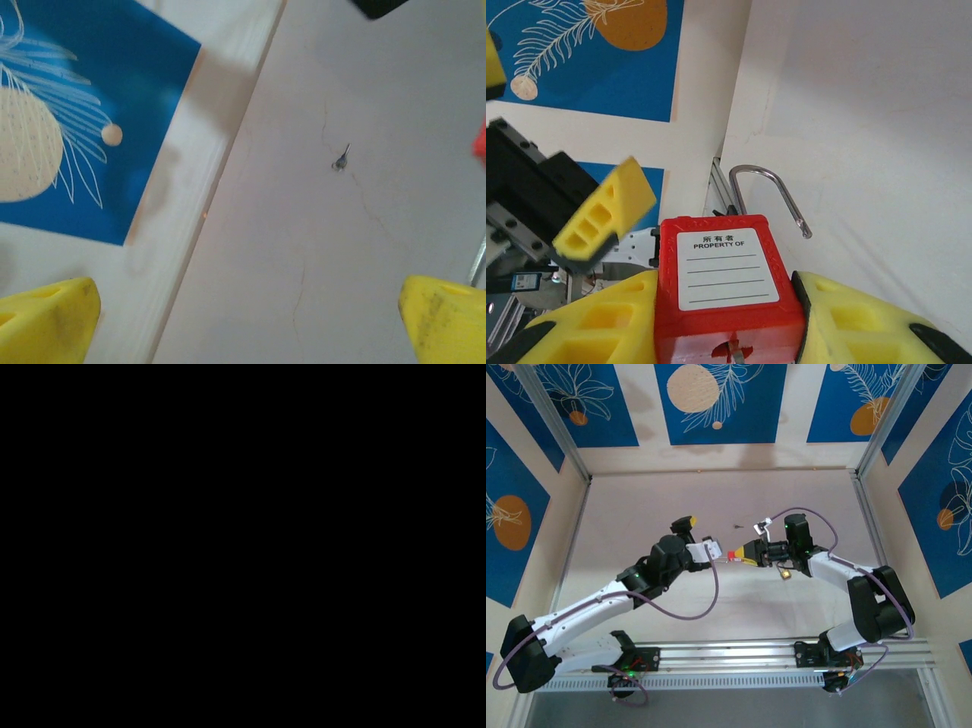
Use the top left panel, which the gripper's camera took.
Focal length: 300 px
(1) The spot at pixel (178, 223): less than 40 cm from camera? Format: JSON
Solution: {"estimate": false}
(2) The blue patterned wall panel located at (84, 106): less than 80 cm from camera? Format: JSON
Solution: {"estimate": true}
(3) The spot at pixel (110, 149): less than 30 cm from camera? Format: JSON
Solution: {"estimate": false}
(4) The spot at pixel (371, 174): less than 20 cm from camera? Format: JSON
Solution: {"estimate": false}
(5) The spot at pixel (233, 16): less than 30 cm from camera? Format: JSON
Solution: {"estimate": false}
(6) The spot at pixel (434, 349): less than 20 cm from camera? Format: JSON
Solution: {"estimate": true}
